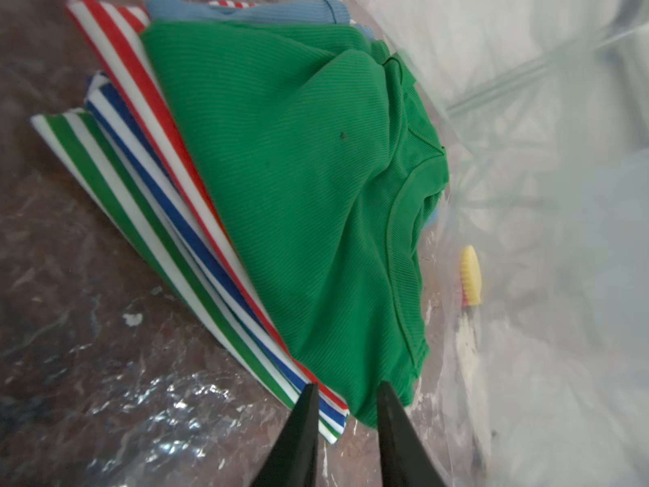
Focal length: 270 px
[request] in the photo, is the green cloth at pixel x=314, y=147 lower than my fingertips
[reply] No.
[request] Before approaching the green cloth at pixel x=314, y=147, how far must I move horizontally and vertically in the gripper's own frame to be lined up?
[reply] Left by 0.016 m / up by 0.067 m.
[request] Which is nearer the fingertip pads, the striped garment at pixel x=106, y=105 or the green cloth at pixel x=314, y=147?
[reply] The green cloth.
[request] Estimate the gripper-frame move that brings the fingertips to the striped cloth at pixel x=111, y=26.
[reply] Left by 0.075 m / up by 0.106 m / forward by 0.045 m.
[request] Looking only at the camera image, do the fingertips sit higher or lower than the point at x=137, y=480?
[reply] Higher.
